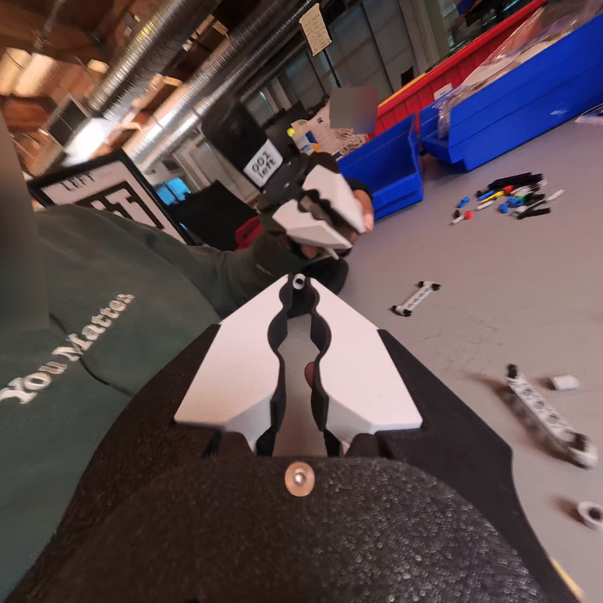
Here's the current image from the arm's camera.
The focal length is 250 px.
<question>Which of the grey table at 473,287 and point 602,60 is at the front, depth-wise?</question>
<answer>grey table at 473,287</answer>
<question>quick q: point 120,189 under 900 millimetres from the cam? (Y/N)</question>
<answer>Y</answer>
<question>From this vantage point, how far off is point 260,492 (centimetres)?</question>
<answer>4.8</answer>
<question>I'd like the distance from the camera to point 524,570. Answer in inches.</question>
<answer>1.5</answer>
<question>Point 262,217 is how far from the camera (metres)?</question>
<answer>0.261</answer>
